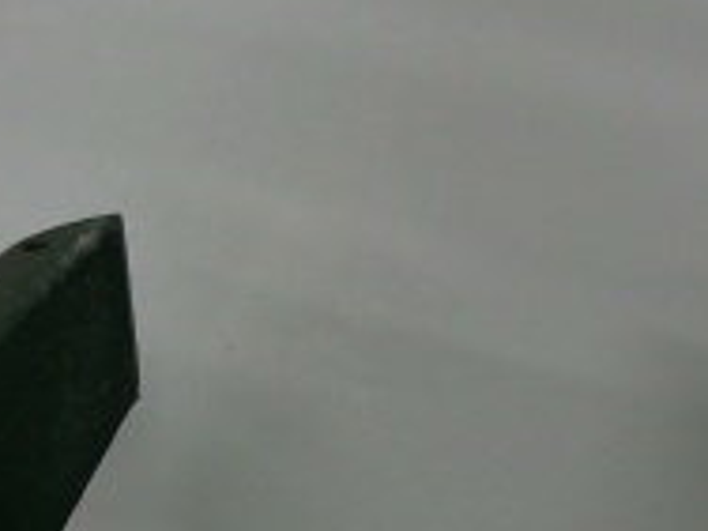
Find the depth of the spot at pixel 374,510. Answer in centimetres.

About 10.7 cm

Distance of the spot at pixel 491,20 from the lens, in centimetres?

About 13.7 cm

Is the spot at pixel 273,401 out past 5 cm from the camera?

Yep

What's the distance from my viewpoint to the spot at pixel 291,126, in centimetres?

About 13.0 cm

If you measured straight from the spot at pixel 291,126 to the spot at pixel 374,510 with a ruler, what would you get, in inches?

About 2.3 in

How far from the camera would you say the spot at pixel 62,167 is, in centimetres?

About 12.8 cm

